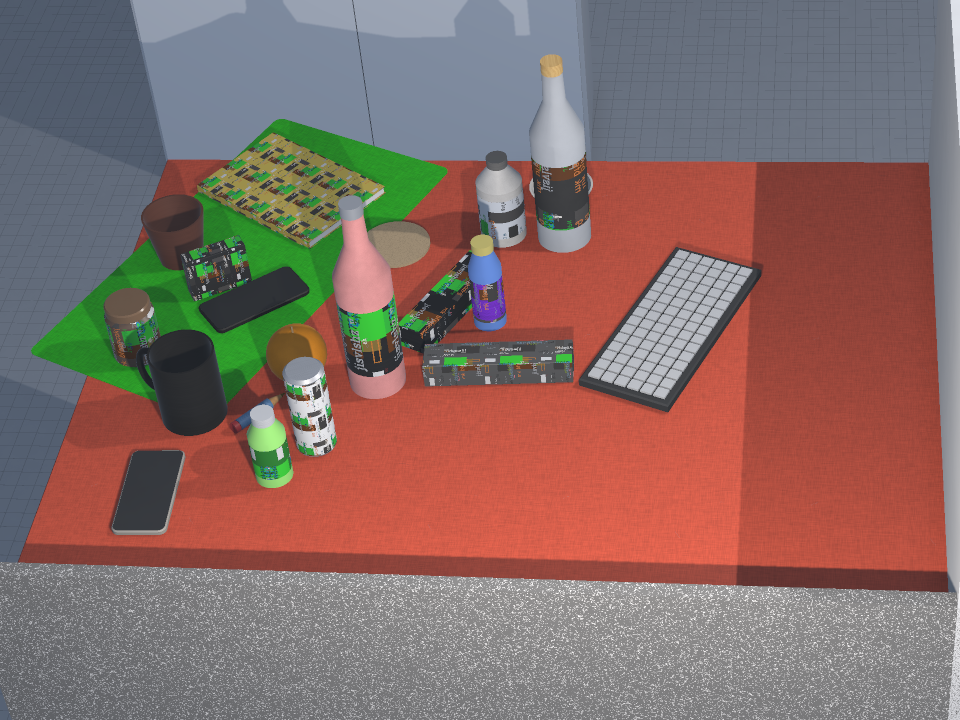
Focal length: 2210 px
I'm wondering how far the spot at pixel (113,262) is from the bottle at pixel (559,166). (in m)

1.52

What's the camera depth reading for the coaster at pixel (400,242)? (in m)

3.17

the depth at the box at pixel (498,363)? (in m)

2.91

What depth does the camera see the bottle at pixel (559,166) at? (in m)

3.03

